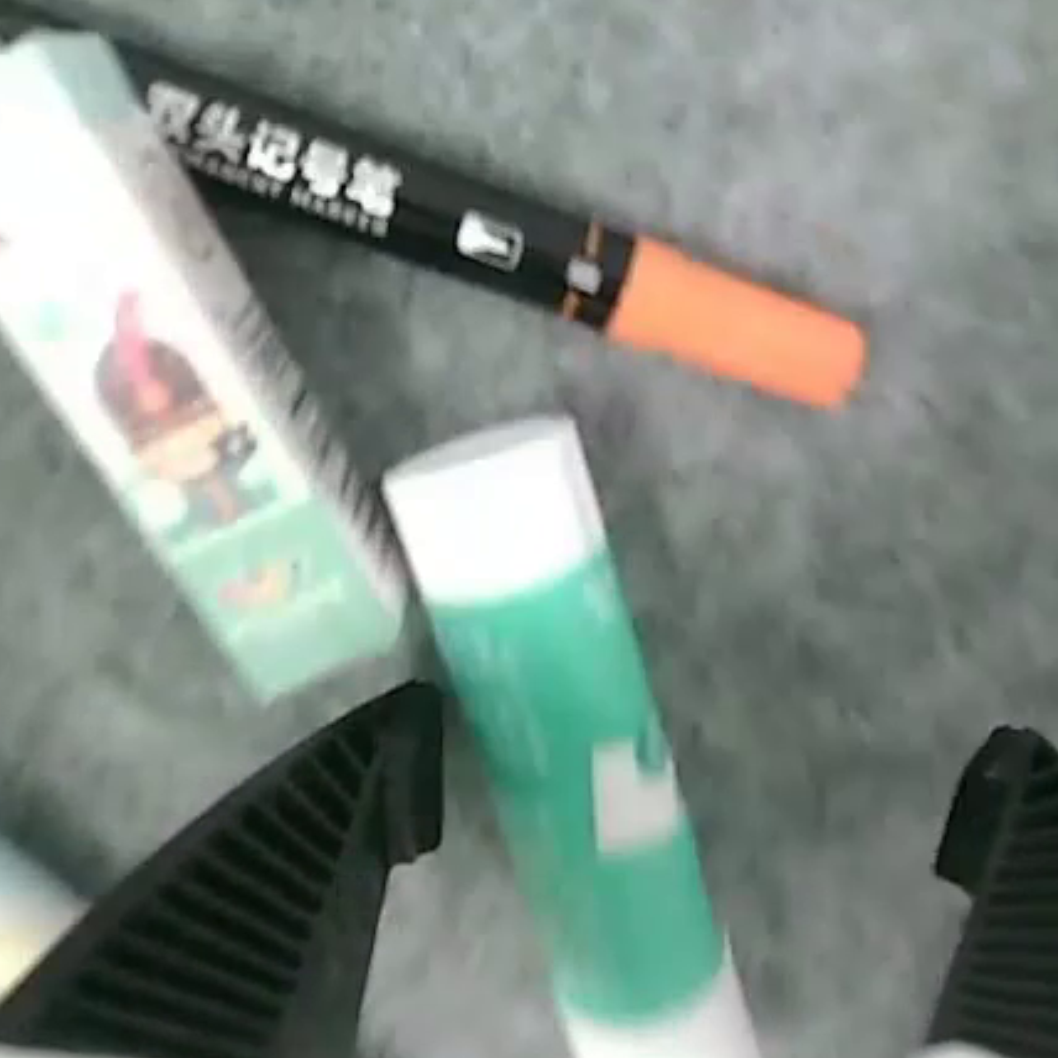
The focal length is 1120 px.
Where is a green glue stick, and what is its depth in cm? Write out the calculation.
Location: (495, 507)
Edge pixels: (501, 816), (672, 765)
Apparent size = √((672 - 501)² + (816 - 765)²) = 178 px
Actual size ≈ 1.9 cm
Depth = focal length × actual size / apparent size = 1120 × 1.9 / 178 = 12.0 cm
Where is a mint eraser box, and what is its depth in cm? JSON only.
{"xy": [33, 161], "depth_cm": 9.2}
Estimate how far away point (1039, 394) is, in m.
0.123
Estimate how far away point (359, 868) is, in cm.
10.7
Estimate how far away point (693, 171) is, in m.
0.113
